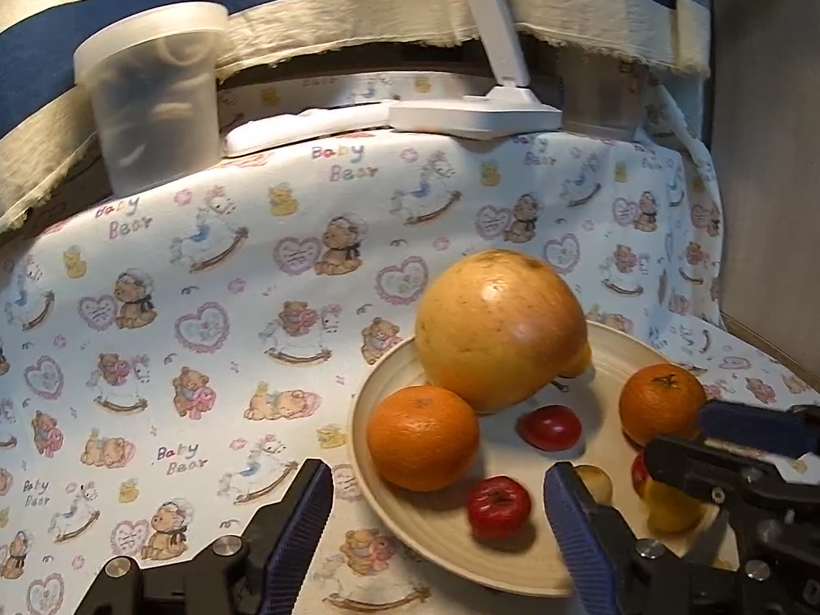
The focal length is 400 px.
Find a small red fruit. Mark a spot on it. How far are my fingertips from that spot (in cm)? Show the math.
Where the fingertips would meet: pixel (433, 467), depth: about 13.1 cm
Small red fruit: pixel (499, 505), depth: about 14.8 cm
Forward = object depth - fingertip depth = 14.8 - 13.1 = 1.7 cm
Right of the fingertips: about 2.6 cm
Down from the fingertips: about 2.0 cm
Straight-line distance = sqrt(forward^2 + right^2 + down^2) = sqrt(1.7^2 + 2.6^2 + 2.0^2) = 3.7 cm
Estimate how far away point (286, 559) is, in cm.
7.7
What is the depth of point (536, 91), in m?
0.276
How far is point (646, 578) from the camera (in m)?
0.065
